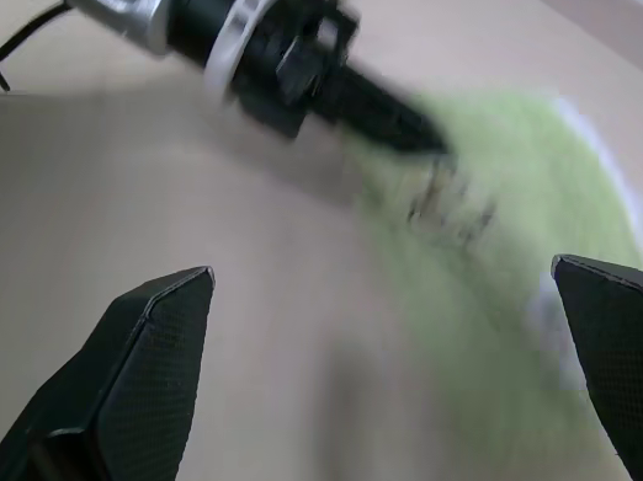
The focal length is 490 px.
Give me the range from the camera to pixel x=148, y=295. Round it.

roughly 0.08m

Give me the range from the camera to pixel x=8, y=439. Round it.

roughly 0.06m

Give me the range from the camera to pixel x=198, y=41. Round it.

roughly 0.20m

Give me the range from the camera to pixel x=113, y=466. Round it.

roughly 0.06m

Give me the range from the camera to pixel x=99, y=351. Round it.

roughly 0.07m

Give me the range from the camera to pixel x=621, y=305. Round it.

roughly 0.08m

